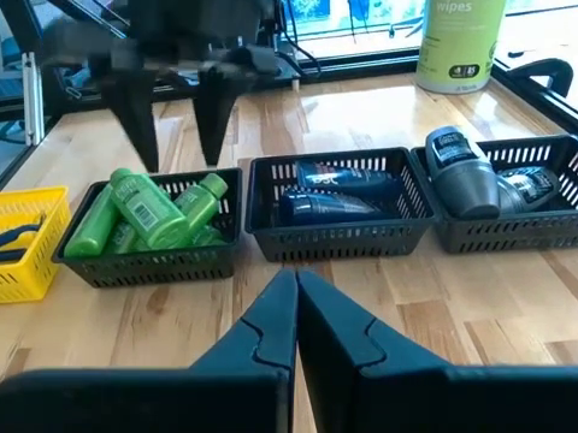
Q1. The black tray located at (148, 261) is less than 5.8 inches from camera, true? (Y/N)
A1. N

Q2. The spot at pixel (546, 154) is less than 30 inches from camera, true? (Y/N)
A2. Y

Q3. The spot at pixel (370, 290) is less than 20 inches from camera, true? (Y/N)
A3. Y

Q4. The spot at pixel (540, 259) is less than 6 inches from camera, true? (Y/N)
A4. N

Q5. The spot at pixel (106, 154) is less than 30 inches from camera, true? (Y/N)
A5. Y

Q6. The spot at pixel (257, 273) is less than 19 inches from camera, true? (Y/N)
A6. Y

